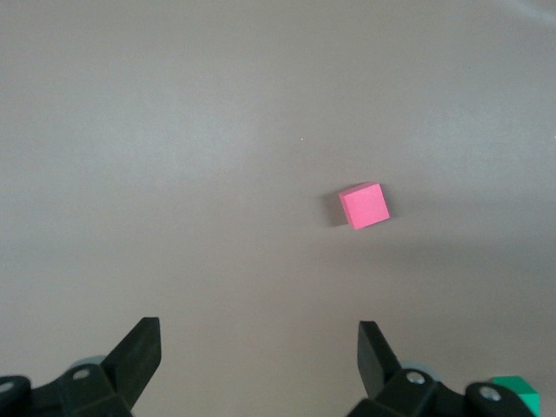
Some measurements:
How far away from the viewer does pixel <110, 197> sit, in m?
0.610
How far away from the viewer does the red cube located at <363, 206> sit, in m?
0.538
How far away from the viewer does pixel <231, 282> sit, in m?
0.624
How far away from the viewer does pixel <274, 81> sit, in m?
0.573
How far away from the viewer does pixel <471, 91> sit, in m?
0.565
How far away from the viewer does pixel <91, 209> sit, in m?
0.614
